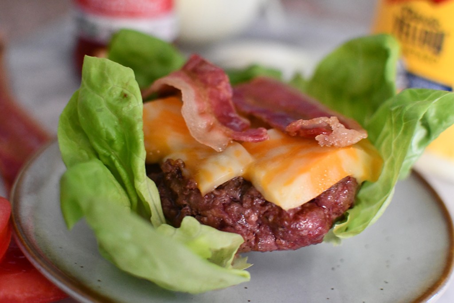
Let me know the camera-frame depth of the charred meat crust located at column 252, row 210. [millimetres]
About 322 millimetres.

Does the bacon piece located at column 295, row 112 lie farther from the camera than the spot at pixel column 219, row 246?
Yes.

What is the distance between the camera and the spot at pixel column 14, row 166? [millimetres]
Close to 427 millimetres.

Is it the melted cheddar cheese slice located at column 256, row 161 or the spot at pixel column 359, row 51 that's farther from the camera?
The spot at pixel column 359, row 51, I'd say.

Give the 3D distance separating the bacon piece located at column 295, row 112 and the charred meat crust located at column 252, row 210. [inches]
It's about 2.6 inches.

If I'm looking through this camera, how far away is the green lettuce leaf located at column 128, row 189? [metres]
It's 0.329 metres away.

